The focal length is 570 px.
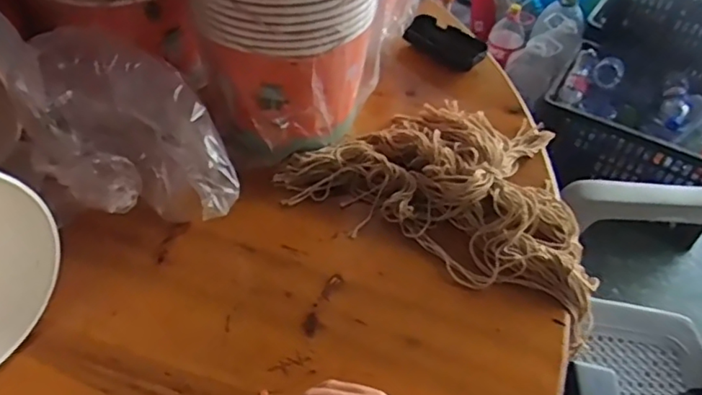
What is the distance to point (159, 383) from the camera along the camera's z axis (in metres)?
0.41

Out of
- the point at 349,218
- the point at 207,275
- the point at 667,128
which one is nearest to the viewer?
the point at 207,275

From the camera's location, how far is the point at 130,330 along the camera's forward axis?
0.43m

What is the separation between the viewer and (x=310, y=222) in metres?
0.52

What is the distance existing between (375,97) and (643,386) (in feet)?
1.93

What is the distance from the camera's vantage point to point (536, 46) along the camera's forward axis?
1557 mm

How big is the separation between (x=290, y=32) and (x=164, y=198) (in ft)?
0.59

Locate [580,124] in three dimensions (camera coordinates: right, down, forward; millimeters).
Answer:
(581, -185, 1434)

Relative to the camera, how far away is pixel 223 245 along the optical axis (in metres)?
0.49

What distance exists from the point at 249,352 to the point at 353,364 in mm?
80

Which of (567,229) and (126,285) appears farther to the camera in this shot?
(567,229)

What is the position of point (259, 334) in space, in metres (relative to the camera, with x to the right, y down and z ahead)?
(-0.071, 0.106, 0.440)

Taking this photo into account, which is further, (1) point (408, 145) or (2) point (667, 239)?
(2) point (667, 239)

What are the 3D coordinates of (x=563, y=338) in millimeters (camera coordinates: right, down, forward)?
(171, 113, 455)

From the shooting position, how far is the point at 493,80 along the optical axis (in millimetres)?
674

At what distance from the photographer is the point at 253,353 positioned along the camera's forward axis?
0.43 m

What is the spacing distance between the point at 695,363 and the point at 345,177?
65.2 centimetres

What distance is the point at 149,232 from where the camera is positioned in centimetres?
49.4

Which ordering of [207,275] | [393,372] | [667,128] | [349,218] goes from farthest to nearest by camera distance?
[667,128], [349,218], [207,275], [393,372]

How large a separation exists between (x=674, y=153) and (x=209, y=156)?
50.36 inches

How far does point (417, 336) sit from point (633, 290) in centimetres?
117.9

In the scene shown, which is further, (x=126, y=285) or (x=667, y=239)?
(x=667, y=239)

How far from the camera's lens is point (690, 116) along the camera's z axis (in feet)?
4.81
